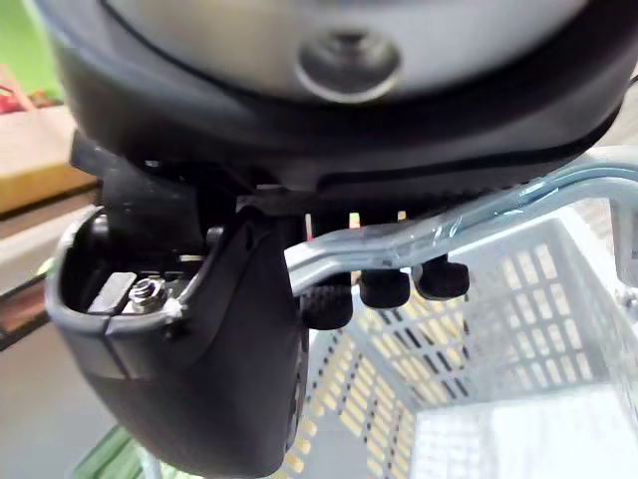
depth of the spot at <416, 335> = 0.32 m.
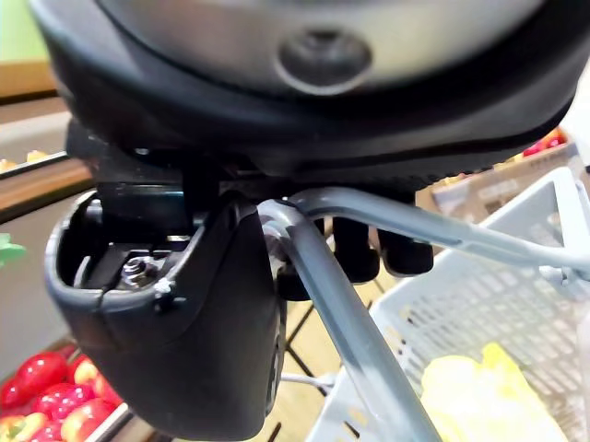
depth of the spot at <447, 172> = 0.07 m.
